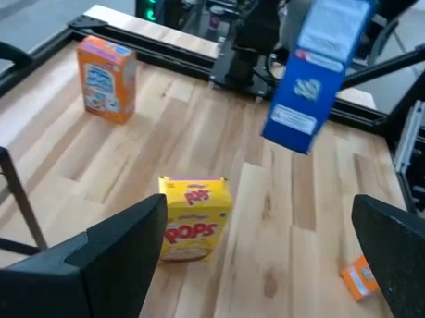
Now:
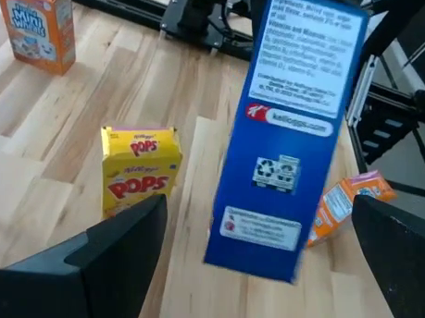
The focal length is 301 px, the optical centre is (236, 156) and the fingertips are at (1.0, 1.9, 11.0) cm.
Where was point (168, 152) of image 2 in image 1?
[219, 202]
